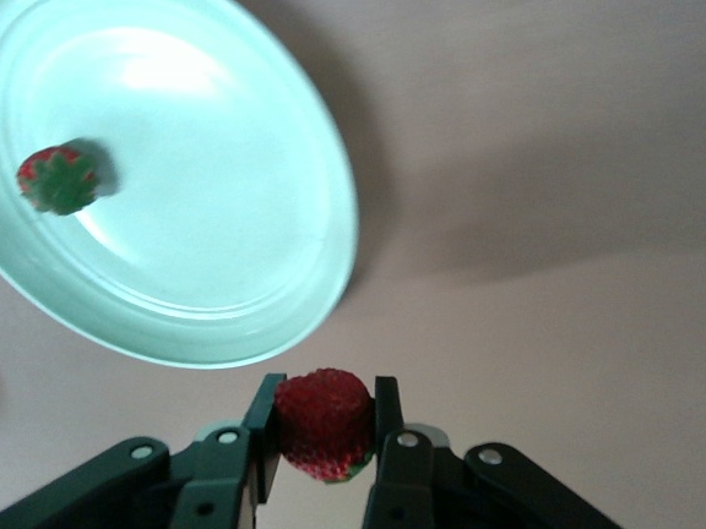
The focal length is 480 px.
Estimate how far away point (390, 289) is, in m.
0.242
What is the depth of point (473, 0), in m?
0.170
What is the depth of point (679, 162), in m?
0.187
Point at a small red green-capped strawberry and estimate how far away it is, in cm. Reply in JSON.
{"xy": [56, 179], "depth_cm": 20.5}
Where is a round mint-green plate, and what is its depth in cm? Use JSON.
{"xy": [210, 258], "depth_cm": 24.4}
